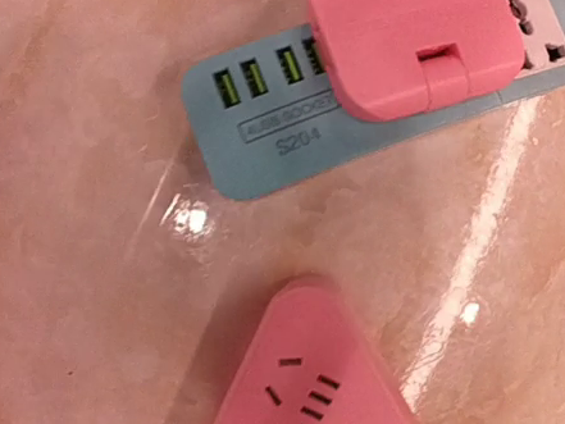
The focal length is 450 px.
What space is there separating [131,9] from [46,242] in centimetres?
10.2

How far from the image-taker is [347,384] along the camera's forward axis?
0.456ft

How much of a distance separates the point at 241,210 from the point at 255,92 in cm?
4.9

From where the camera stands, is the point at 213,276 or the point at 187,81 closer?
the point at 187,81

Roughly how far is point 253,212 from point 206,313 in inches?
1.71

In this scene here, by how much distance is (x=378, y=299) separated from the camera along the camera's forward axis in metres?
0.174

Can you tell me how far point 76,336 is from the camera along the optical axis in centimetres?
17.3

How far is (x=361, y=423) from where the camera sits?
13.7 centimetres

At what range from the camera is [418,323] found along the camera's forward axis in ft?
0.574

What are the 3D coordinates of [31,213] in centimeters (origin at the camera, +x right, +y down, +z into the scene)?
(-10.6, -0.1, 17.2)

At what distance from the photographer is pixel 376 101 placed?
0.417ft

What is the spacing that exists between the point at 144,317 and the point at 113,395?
0.039 metres

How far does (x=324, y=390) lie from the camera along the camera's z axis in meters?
0.140

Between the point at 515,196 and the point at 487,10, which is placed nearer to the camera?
the point at 487,10

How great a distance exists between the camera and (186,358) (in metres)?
0.173

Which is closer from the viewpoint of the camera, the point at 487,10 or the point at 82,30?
the point at 487,10

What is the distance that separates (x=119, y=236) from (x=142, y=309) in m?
0.030

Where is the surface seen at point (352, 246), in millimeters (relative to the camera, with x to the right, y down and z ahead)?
(27, 13, 174)

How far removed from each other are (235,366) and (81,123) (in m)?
0.117

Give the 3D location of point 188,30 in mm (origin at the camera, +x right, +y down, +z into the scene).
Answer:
(-39, -74, 172)

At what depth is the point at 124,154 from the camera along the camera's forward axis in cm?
17.2
